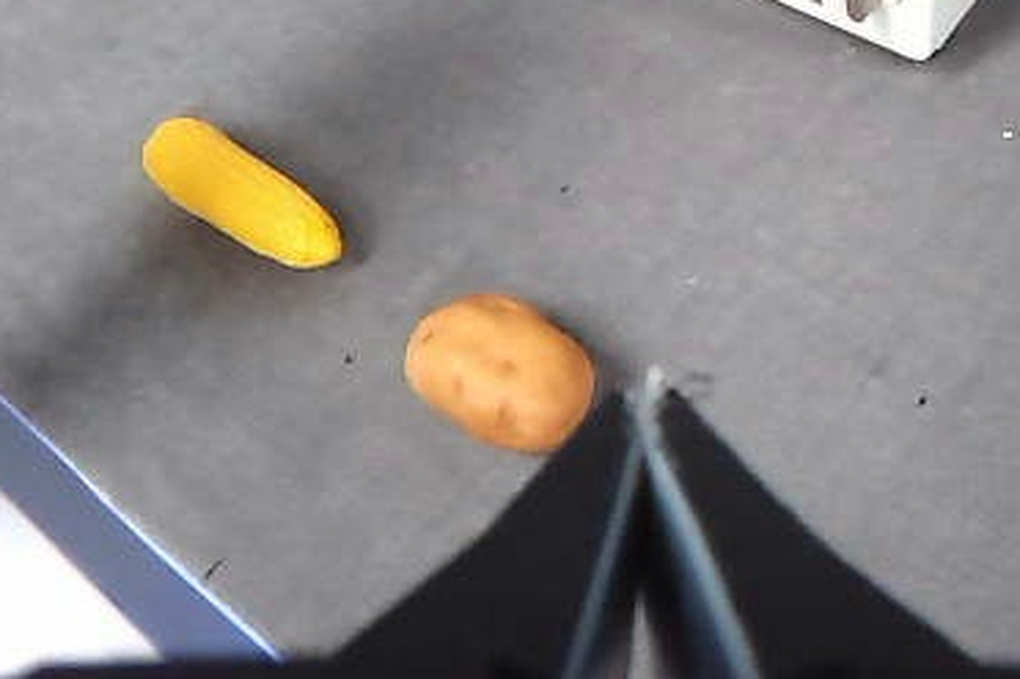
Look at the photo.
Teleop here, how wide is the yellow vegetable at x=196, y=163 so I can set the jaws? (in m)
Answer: 0.04 meters
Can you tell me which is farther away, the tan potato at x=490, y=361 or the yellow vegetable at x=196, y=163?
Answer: the yellow vegetable
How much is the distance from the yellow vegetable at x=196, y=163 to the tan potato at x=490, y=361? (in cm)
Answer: 22 centimeters
